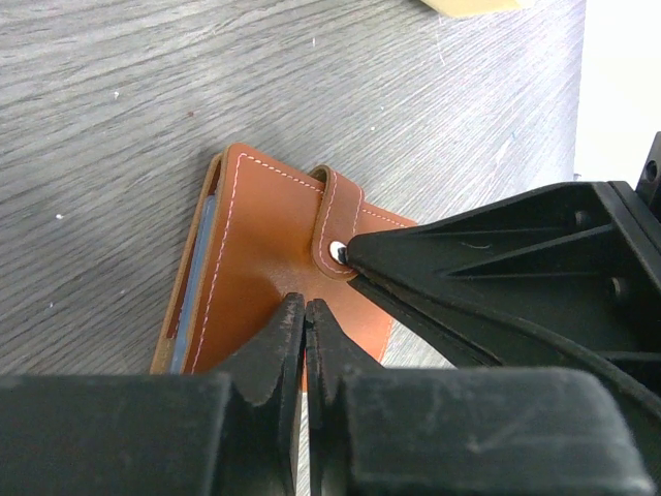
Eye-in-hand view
Find the depth of the spot at (608, 278). Use mm.
Answer:
119
Find the depth of the spot at (17, 117). Use mm.
Answer:
90
Find the depth of the spot at (561, 132). Use mm.
Answer:
504
Find the depth of the spot at (136, 338). Use mm.
Answer:
121
Find the depth of the spot at (180, 204). Use mm.
Answer:
126
Find the depth of the spot at (100, 251). Use mm.
Answer:
110
How long would a straight line from the spot at (644, 439) to the spot at (608, 278) be? Use mm.
Answer:
46
